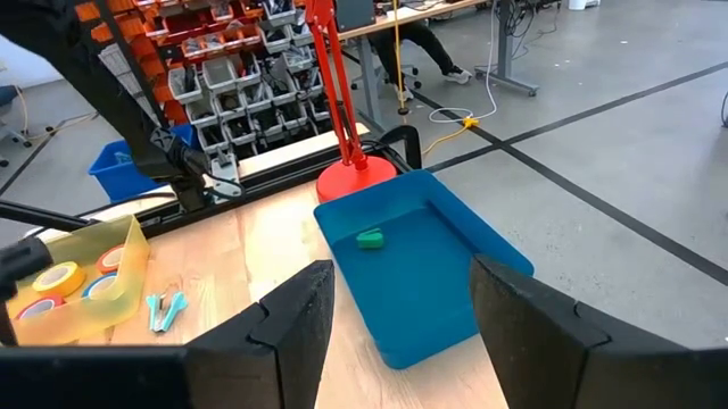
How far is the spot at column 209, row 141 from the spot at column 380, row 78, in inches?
~67 in.
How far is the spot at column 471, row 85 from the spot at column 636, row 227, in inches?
~79 in.
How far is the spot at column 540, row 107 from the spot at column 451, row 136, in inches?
~29 in.
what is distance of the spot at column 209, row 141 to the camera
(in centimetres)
~231 cm.
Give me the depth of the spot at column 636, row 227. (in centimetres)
~159 cm.
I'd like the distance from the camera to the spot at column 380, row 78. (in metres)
~3.37 m.
